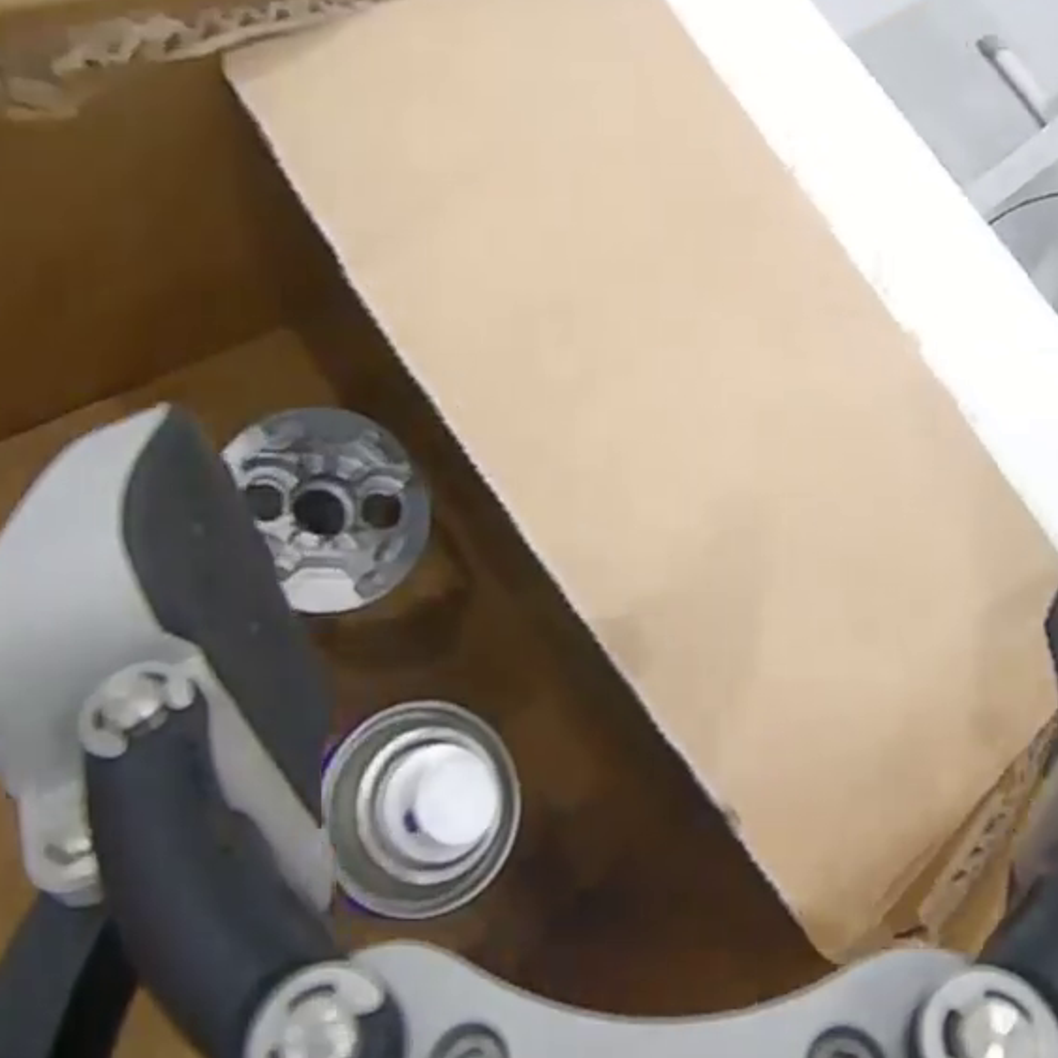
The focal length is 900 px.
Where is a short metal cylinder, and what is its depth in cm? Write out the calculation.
Location: (423, 786)
Opposite edges: (403, 703), (442, 914)
Apparent span = √((442 - 403)² + (914 - 703)²) = 215 px
Real span ≈ 4.3 cm
Distance from the camera = focal length × real span / apparent span = 900 × 4.3 / 215 = 18.0 cm
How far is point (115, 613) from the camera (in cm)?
7.7
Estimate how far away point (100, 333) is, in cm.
24.9
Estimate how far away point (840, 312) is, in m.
0.23
